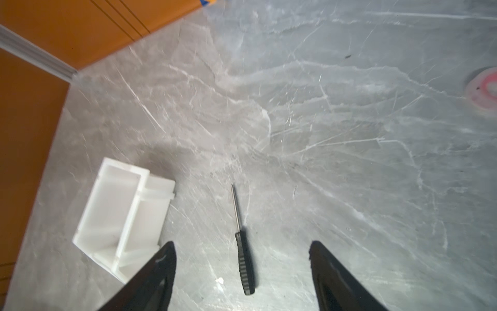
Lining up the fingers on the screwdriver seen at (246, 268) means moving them 1 millimetre right and 152 millimetres down.
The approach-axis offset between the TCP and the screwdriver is 87 millimetres.
